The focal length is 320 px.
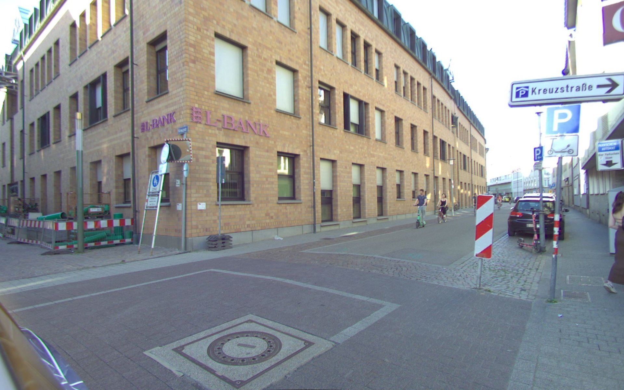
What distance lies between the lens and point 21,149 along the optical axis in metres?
25.2

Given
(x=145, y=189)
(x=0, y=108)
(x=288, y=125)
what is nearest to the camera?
(x=145, y=189)

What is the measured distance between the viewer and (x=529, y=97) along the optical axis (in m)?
4.86

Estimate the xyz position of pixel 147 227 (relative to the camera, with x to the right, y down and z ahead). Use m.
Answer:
(-5.84, 1.18, 11.87)

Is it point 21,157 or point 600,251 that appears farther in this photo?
point 21,157

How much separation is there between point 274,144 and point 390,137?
11.6m

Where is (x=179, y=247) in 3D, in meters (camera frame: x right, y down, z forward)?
(-4.16, 1.70, 10.58)

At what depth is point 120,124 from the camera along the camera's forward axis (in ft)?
44.1

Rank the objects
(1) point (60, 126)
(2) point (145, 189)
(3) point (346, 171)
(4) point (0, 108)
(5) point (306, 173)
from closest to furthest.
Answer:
1. (2) point (145, 189)
2. (5) point (306, 173)
3. (3) point (346, 171)
4. (1) point (60, 126)
5. (4) point (0, 108)

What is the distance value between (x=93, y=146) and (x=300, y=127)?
32.3 feet

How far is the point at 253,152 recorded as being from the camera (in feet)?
40.8

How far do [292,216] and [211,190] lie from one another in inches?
167

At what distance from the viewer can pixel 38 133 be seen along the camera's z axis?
21.9m

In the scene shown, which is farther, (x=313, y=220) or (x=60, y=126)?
(x=60, y=126)

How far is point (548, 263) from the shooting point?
7690 millimetres

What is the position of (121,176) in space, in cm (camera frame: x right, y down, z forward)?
(-802, -74, 1400)

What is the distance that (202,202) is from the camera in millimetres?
10645

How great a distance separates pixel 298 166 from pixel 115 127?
26.1 ft

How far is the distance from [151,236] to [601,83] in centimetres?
1227

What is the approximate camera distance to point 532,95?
4849 mm

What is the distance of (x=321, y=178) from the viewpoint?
1638cm

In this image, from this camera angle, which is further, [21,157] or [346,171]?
[21,157]

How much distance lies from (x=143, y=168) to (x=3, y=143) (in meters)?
27.8
